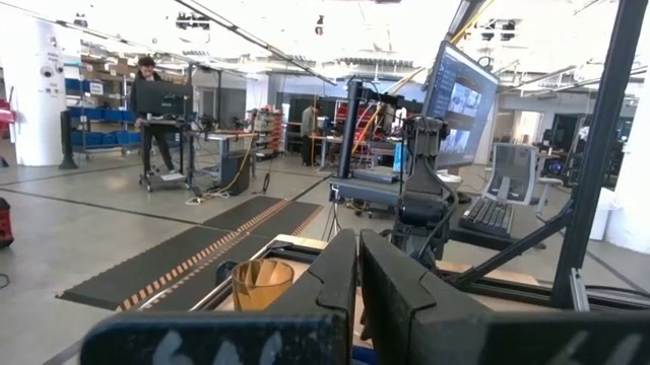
**Question:** Tell which is farther away: the point at 197,25 or the point at 241,206.
**Answer:** the point at 197,25

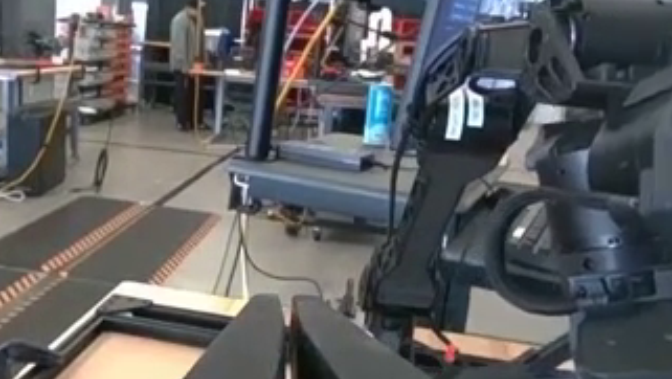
**Question:** Tell which is farther away: the point at 107,260 or the point at 329,153.
**Answer:** the point at 107,260

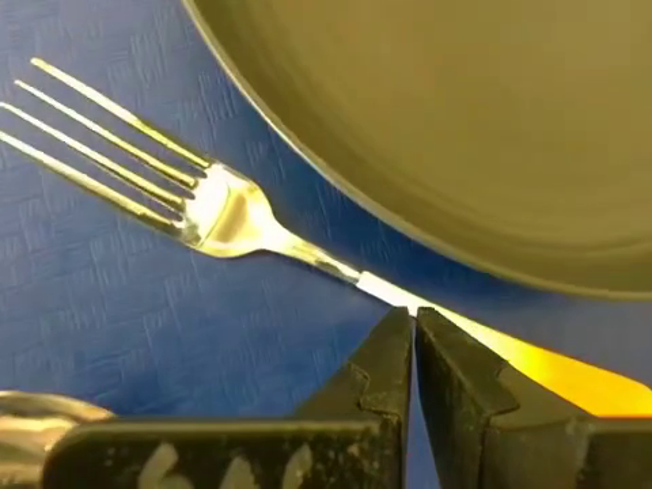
**Question:** Tell which is farther away: the point at 4,52 or the point at 359,368.
**Answer:** the point at 4,52

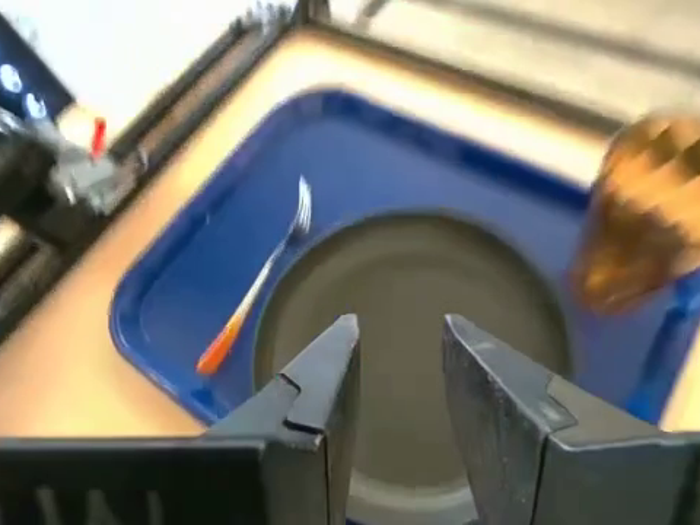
**Question:** Tell which is farther away: the point at 515,477 or the point at 661,321.
**Answer:** the point at 661,321

